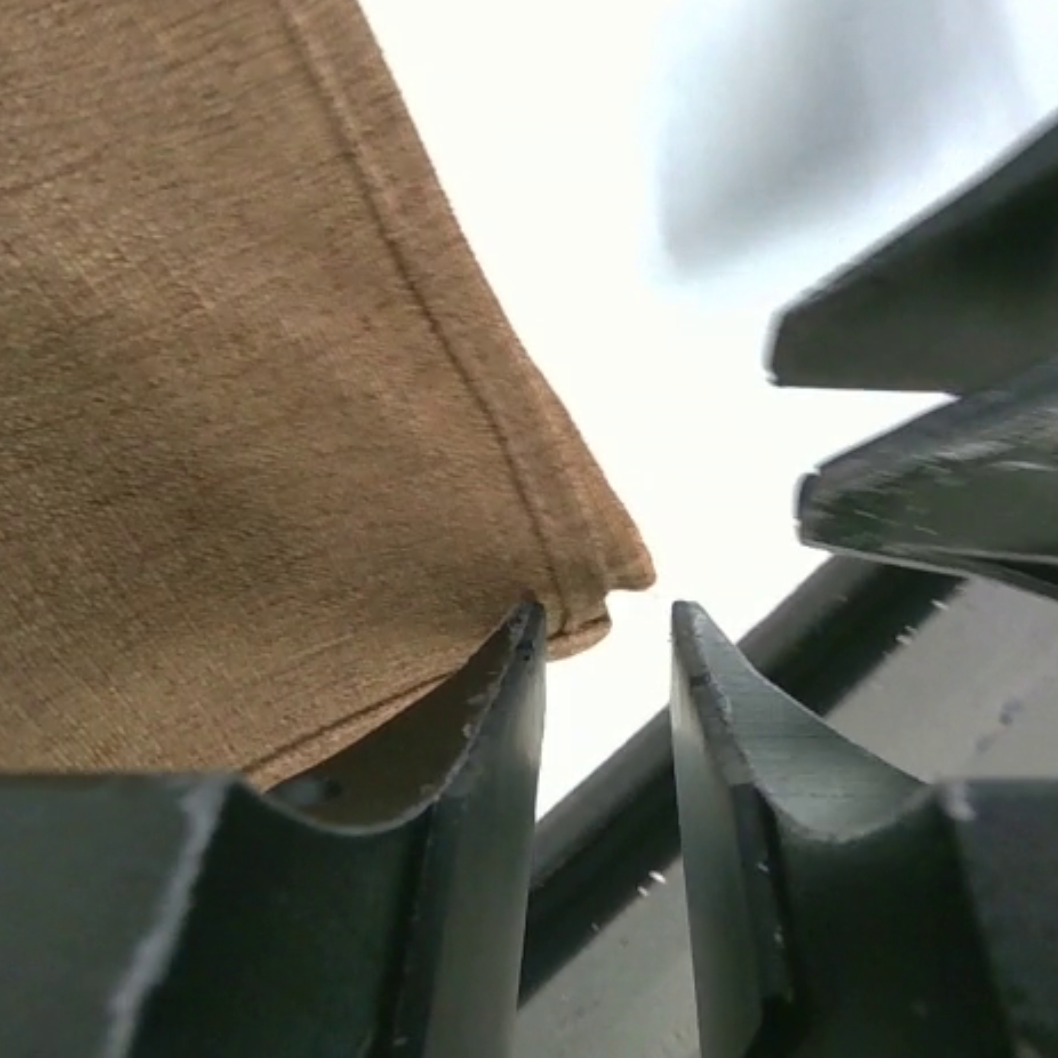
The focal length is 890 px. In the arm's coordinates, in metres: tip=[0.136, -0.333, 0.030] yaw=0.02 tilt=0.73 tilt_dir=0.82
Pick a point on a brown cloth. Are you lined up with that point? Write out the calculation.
Brown cloth: at (229, 458)
Where the gripper would land, going straight down: (570, 593)
Gap right in the image ≈ -0.049 m
Gap up in the image ≈ 0.031 m
Image right, in the arm's axes = (cos(yaw), sin(yaw)) = (cos(0.02), sin(0.02)) = (1.000, 0.020)
Image up, in the arm's axes = (-sin(yaw), cos(yaw)) = (-0.020, 1.000)
Move = gap right × image right + gap up × image up = -0.049 × (1.000, 0.020) + 0.031 × (-0.020, 1.000) = (-0.050, 0.030) m
Goal = tip + move = (0.136, -0.333) + (-0.050, 0.030) = (0.086, -0.303) m
Distance to move = √((-0.050)² + 0.030²) = 0.058 m
Lined up (within 0.02 m)? 0.058 ≥ 0.02, so no
